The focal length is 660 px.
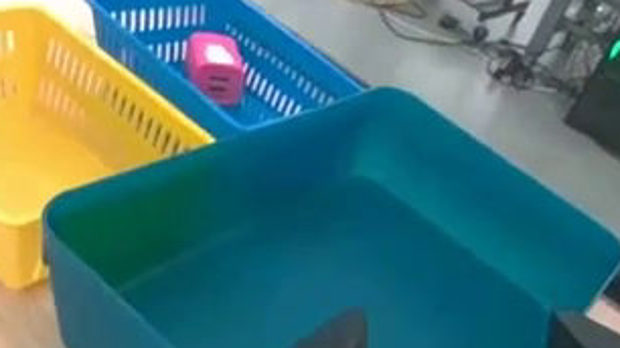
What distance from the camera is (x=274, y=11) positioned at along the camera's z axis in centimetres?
279.9

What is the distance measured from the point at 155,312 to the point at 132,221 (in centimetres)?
4.7

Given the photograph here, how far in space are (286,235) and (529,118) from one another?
8.286 feet

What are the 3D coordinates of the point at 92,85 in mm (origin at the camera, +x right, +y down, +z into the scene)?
(-119, -48, 389)

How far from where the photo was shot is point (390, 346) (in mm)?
343

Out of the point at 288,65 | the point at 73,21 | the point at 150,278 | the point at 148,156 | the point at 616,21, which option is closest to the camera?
the point at 150,278

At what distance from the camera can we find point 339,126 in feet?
1.350

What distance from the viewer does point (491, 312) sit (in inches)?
15.14

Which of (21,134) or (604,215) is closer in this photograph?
(21,134)

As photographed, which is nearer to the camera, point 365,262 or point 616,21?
point 365,262

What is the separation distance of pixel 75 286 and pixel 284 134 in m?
0.150

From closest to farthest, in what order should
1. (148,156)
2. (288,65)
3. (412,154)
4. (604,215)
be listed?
(148,156), (412,154), (288,65), (604,215)

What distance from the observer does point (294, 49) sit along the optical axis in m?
0.473

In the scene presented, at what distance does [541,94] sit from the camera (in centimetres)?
297.4

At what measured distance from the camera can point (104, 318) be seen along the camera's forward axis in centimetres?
25.0

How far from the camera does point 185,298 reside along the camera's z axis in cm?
33.3

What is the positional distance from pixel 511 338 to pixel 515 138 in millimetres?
2295

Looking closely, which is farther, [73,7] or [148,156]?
[73,7]

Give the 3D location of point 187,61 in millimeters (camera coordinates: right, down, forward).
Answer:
(-82, -77, 477)

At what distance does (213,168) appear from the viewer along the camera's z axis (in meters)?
0.335

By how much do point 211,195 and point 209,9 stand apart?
198mm

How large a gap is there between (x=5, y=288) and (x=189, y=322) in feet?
0.267

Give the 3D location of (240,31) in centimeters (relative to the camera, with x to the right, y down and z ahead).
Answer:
(-4.8, -10.2, 49.7)
